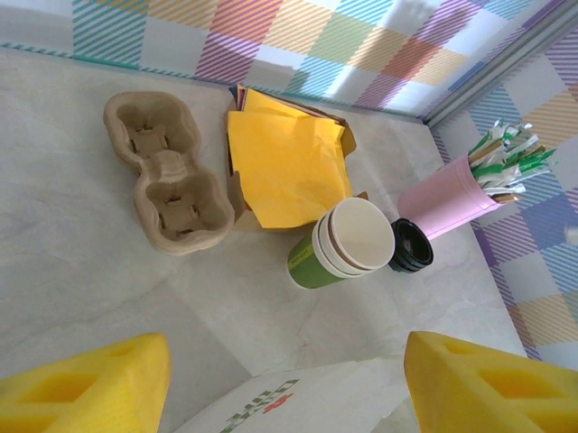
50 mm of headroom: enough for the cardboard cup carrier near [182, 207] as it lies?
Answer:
No
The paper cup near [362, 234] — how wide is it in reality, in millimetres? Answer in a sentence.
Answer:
I'd say 85 mm.
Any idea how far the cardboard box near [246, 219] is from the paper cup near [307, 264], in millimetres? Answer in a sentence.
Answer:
The distance is about 101 mm.
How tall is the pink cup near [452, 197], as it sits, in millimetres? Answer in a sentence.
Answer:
It stands 147 mm high.
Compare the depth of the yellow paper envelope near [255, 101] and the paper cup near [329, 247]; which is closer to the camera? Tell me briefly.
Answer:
Looks like the paper cup.
